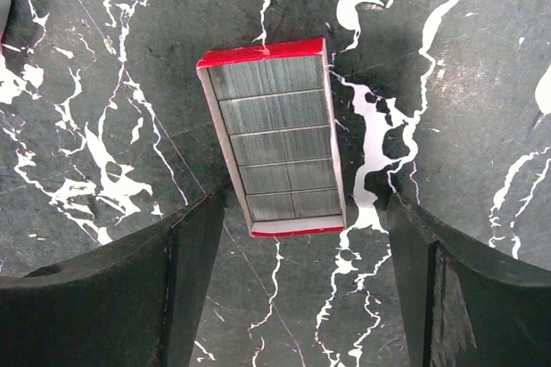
| the red-edged staple box at (265, 82) from gripper fingertips | 5.3 centimeters. |
